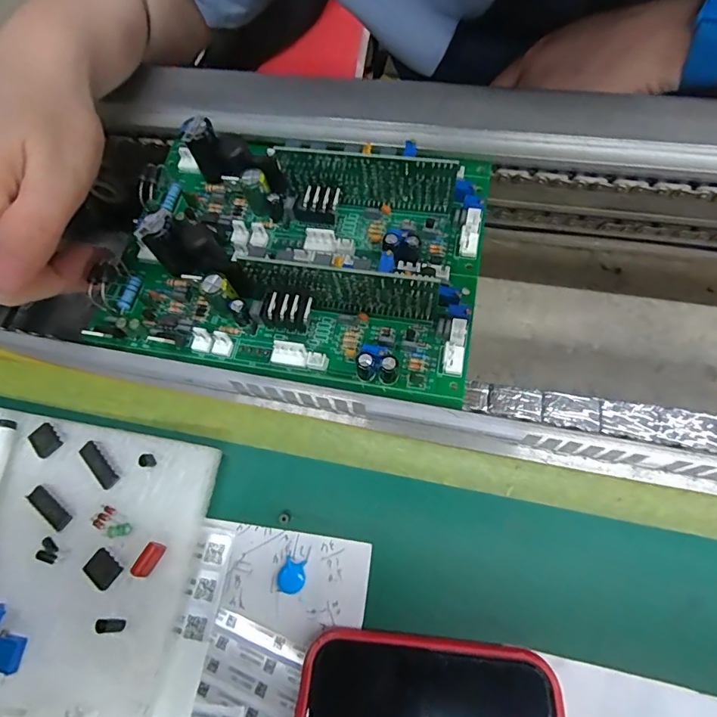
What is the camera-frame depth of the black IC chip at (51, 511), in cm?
16.9
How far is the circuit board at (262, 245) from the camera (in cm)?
21.8
